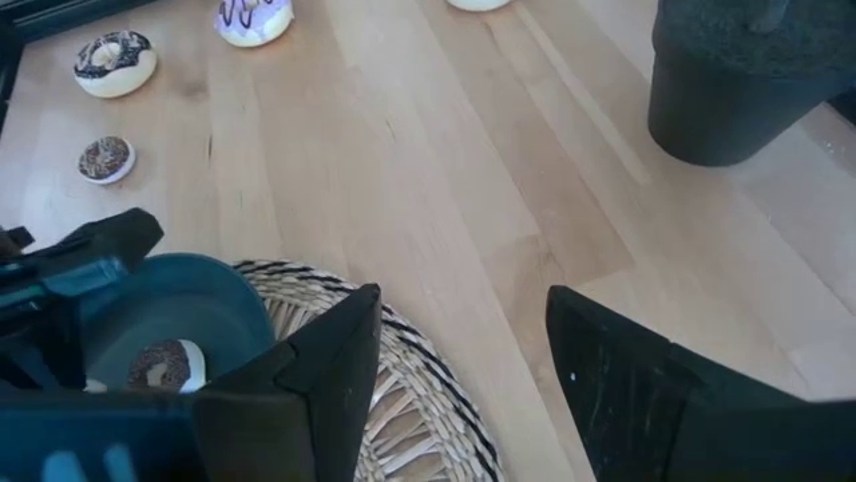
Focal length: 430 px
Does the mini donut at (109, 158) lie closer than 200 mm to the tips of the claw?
no
